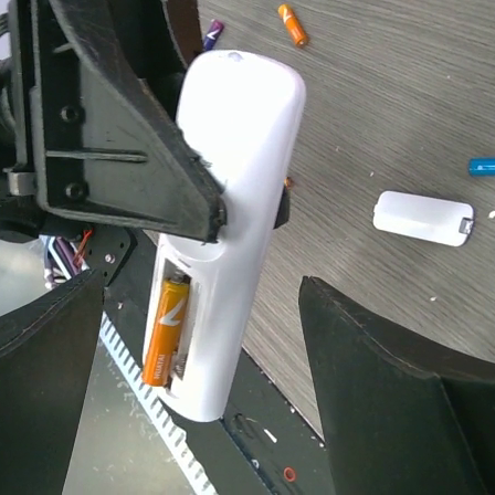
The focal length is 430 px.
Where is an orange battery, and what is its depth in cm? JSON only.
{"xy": [176, 290], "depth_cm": 16.0}
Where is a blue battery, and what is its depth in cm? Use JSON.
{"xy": [480, 166], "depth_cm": 25.4}
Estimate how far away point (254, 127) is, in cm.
12.4
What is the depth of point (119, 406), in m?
0.446
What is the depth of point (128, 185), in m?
0.153
